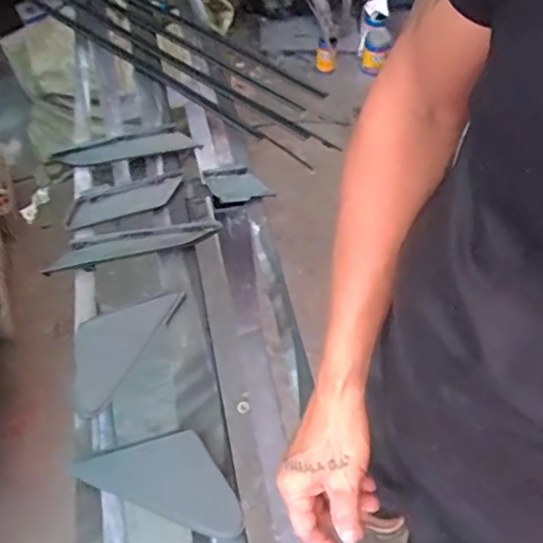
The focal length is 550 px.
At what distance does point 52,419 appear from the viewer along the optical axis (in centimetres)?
135.3

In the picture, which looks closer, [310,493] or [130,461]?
[310,493]

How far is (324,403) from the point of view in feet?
1.448

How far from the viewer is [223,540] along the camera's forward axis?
518 millimetres

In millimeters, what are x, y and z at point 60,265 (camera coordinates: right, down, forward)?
(-266, -7, 699)

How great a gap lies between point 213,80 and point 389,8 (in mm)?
1414

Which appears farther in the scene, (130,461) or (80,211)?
(80,211)

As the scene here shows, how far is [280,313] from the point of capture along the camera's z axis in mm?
668

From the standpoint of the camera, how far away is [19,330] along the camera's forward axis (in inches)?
58.57

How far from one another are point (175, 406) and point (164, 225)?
0.257 metres

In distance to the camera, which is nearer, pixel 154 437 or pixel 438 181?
pixel 438 181

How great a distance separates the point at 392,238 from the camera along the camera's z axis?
432 mm

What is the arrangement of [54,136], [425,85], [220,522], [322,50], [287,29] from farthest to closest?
1. [287,29]
2. [322,50]
3. [54,136]
4. [220,522]
5. [425,85]

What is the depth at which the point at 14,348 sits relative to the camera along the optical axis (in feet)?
4.507

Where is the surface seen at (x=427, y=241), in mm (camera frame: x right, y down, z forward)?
(108, -21, 386)

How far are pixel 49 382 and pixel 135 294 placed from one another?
82.5cm

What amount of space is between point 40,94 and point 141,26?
0.749 meters

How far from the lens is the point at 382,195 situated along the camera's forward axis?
42.2 centimetres

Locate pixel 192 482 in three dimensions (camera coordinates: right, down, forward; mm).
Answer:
(-78, 209, 550)

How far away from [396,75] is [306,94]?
1.602 metres

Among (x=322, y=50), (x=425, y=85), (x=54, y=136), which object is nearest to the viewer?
(x=425, y=85)

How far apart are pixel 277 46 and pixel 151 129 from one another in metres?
1.463

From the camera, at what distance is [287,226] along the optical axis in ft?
5.479
